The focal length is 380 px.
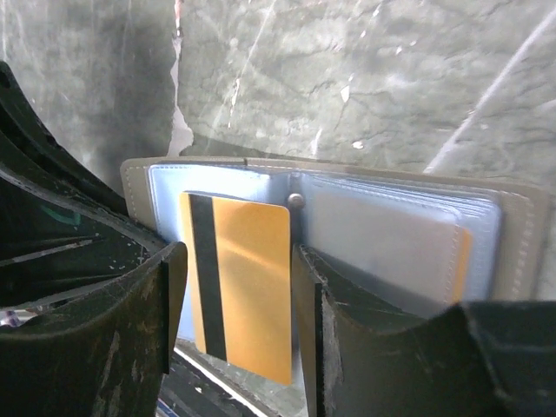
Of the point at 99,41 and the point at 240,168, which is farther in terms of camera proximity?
the point at 99,41

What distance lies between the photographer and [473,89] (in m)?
0.109

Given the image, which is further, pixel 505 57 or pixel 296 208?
pixel 296 208

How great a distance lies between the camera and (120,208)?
17.2 centimetres

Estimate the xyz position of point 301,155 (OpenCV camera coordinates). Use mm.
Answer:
(9, -20, 146)

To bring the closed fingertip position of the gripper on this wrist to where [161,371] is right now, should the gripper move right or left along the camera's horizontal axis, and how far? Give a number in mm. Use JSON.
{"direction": "left", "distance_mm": 19}

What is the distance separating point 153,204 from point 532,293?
14.4cm

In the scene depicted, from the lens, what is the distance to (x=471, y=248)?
0.117 m

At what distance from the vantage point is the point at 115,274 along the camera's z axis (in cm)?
17.2

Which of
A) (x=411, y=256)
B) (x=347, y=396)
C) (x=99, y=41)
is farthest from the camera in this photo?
(x=99, y=41)

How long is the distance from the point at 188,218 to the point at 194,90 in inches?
2.27

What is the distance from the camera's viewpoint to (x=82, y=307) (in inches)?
3.40

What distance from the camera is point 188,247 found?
16.9 cm

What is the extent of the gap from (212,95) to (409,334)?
0.462 feet

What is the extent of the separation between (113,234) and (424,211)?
0.128 m

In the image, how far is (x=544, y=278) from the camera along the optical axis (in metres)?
0.112

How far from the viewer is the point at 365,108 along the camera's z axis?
0.417 feet

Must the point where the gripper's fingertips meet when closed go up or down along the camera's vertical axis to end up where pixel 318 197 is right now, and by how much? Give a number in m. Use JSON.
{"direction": "up", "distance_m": 0.022}

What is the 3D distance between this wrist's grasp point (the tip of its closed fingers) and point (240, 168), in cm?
3.4

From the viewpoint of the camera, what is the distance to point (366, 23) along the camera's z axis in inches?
4.71

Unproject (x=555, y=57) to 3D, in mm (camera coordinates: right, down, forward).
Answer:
(69, -38, 97)

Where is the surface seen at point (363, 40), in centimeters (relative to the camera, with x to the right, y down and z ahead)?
(2.7, -5.4, 12.1)

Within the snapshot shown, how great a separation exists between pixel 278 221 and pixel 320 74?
0.056 m

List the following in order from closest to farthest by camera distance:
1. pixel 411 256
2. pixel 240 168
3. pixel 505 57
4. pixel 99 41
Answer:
pixel 505 57 < pixel 411 256 < pixel 240 168 < pixel 99 41

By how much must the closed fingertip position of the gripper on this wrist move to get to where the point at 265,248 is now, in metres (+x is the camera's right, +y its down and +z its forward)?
(0.010, -0.002, 0.004)

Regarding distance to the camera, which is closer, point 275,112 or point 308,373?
point 308,373
